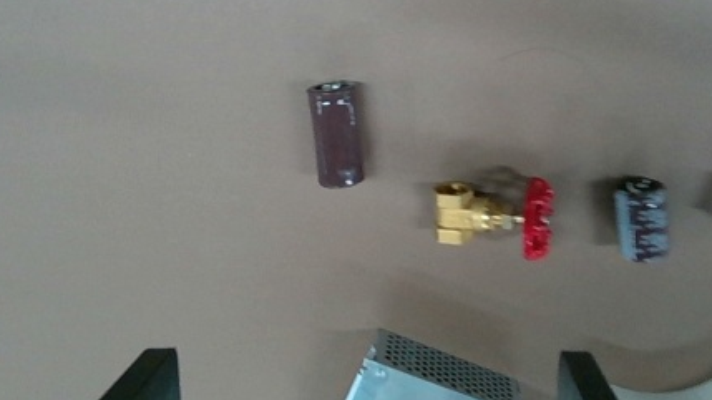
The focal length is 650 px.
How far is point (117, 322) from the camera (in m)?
0.459
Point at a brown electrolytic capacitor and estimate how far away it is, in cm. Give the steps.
Position in the image: (334, 112)
Endpoints: (332, 82), (339, 186)
Size in pixels = √((339 − 332)² + (186 − 82)²) = 104 px
Real size ≈ 6.4 cm
Distance from the camera = focal length × real size / size in pixels = 650 × 6.4 / 104 = 40.0 cm
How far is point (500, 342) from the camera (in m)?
0.454
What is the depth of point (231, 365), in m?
0.466
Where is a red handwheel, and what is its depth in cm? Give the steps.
Position in the image: (538, 211)
Endpoints: (536, 260), (539, 178)
Size in pixels = √((539 − 536)² + (260 − 178)²) = 82 px
Real size ≈ 4.9 cm
Distance from the camera = focal length × real size / size in pixels = 650 × 4.9 / 82 = 38.8 cm
